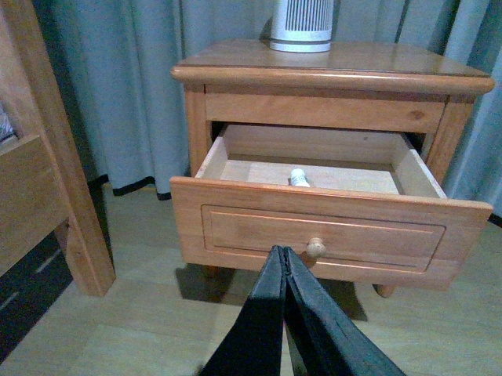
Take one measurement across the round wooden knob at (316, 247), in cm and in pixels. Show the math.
True size ≈ 2.5 cm
Opposite edges: (316, 237), (316, 258)
Size in pixels = 258 - 237 = 21 px
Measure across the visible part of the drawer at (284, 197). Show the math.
True size ≈ 36.5 cm
Opposite edges: (171, 185), (485, 219)
Size in pixels = √((485 - 171)² + (219 - 185)²) = 316 px
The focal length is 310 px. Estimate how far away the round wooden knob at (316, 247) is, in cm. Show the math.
Depth = focal length · true size / size in pixels = 310 · 2.5 / 21 = 36.9 cm
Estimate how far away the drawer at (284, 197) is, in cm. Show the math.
Depth = focal length · true size / size in pixels = 310 · 36.5 / 316 = 35.8 cm
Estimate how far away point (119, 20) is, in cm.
77.9
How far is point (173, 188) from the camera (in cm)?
38.6
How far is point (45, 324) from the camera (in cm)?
64.0
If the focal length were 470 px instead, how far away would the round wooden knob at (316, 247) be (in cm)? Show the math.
Depth = focal length · true size / size in pixels = 470 · 2.5 / 21 = 56.0 cm
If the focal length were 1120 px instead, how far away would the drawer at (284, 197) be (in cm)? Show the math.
Depth = focal length · true size / size in pixels = 1120 · 36.5 / 316 = 129.4 cm
